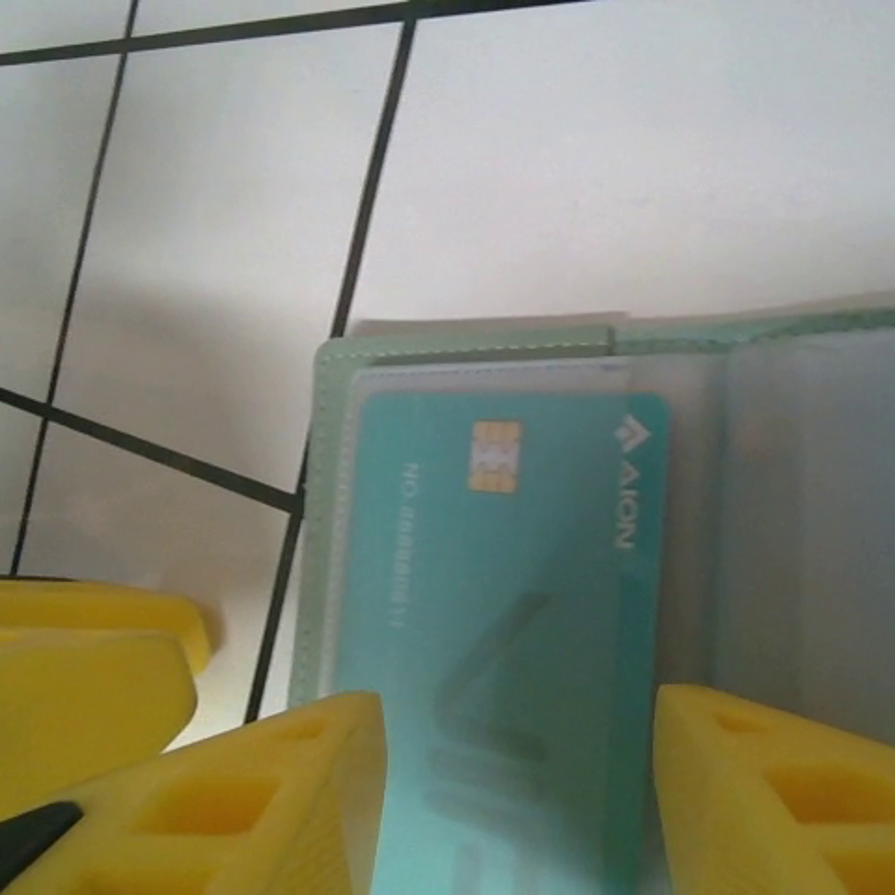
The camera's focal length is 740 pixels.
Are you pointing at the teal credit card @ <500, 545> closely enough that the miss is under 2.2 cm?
yes
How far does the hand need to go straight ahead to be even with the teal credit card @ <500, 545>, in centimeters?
2.6 cm
